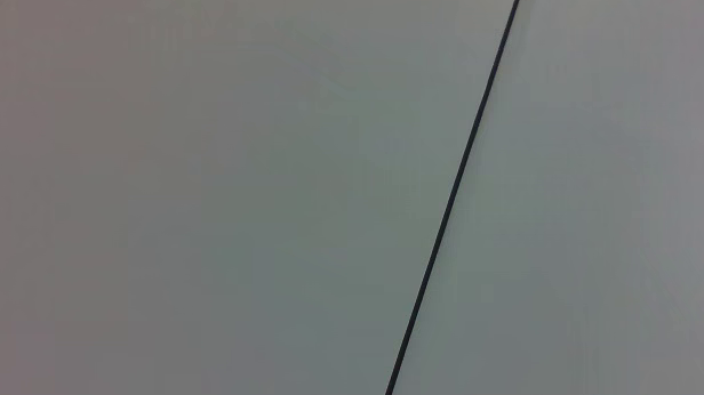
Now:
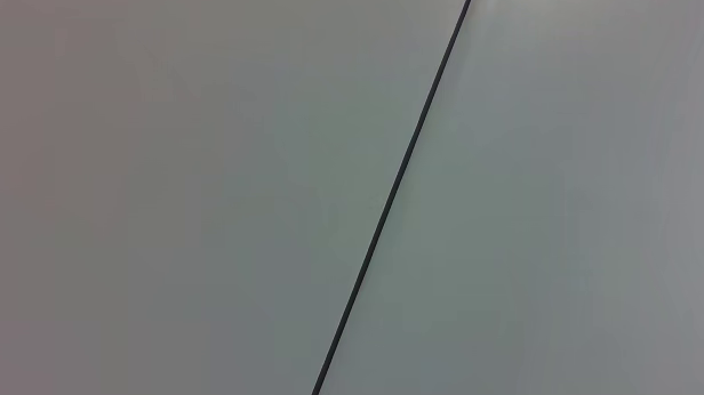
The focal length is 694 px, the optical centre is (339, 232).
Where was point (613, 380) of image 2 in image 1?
[691, 328]
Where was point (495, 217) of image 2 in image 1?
[567, 175]
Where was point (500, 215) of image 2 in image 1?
[571, 173]
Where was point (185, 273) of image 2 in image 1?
[273, 243]
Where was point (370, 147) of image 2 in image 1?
[440, 114]
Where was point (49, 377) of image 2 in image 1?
[160, 343]
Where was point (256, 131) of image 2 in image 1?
[330, 105]
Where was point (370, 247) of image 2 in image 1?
[445, 210]
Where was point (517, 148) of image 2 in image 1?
[586, 106]
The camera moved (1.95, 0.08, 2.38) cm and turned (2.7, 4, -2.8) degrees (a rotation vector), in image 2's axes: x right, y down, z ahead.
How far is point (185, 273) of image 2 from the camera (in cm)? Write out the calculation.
Same point in image 1: (273, 243)
Lens distortion: small
With the camera's turn undone = (273, 243) rotated by (-2.7, -4, 2.8) degrees = (222, 272)
Disparity in x = 222 - 185 = 37 px
Pixels from centre = 222 - 339 = -117 px
Depth = (focal length * move right - pixels from centre * move ahead) / disparity = (694 * 1.95 - (-117) * 2.38) / 37 = (1353.3 - (-278.46)) / 37 = 1631.76 / 37 = 44.1 cm
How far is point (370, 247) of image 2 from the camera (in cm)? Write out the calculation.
Same point in image 1: (445, 210)
Lens distortion: small
With the camera's turn undone = (445, 210) rotated by (-2.7, -4, 2.8) degrees = (396, 247)
Disparity in x = 396 - 370 = 26 px
Pixels from centre = 396 - 339 = 57 px
Depth = (focal length * move right - pixels from centre * move ahead) / disparity = (694 * 1.95 - 57 * 2.38) / 26 = (1353.3 - 135.66) / 26 = 1217.64 / 26 = 46.8 cm
